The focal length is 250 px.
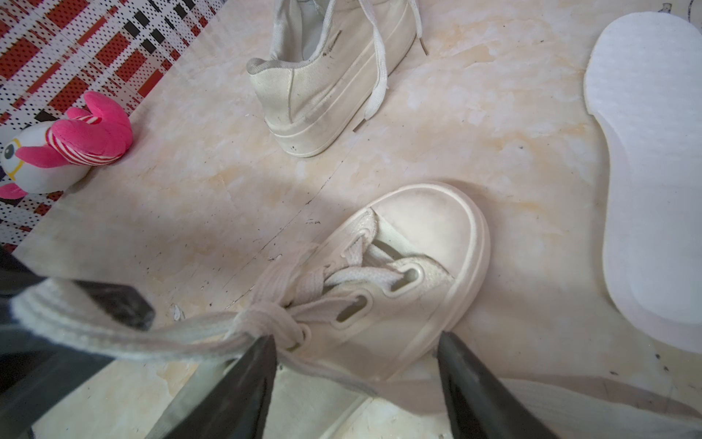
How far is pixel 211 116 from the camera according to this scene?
15.06 inches

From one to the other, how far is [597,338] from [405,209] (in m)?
0.128

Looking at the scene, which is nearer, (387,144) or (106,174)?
(387,144)

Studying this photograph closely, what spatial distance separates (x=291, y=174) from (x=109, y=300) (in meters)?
0.213

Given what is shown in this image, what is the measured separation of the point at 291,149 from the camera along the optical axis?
26.7cm

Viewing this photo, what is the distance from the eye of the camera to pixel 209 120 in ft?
1.240

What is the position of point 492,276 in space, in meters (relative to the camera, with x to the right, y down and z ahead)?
(0.096, 0.039, 0.170)

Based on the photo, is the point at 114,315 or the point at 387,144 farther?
the point at 387,144

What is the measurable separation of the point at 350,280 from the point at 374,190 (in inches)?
4.10

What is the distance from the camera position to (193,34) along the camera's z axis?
23.72 inches

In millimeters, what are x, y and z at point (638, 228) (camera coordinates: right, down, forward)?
(174, 7, 149)

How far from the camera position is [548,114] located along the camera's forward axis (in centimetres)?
20.5

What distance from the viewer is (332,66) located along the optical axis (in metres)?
0.230

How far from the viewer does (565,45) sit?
0.228 m

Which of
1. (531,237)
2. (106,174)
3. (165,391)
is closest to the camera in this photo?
(531,237)

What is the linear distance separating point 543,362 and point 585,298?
1.77 inches

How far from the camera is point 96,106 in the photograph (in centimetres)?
38.4
